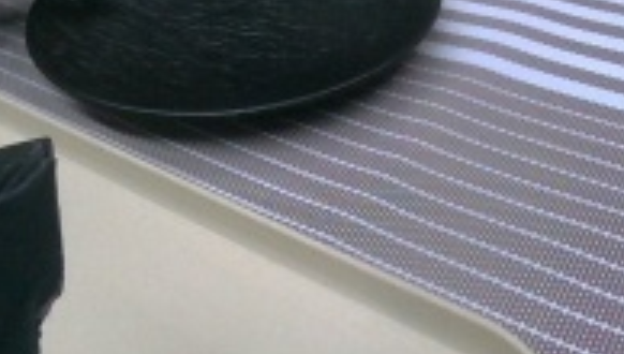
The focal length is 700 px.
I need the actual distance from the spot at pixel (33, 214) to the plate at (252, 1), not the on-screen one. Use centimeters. 30.8 cm
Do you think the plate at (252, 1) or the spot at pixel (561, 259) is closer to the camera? The spot at pixel (561, 259), by the look of it.
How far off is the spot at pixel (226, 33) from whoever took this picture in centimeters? It's about 34.9 cm away.
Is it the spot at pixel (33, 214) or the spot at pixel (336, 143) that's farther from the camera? The spot at pixel (336, 143).
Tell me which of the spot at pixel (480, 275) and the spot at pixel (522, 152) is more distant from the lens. The spot at pixel (522, 152) is the more distant one.
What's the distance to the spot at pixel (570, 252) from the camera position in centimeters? 24.4 cm.
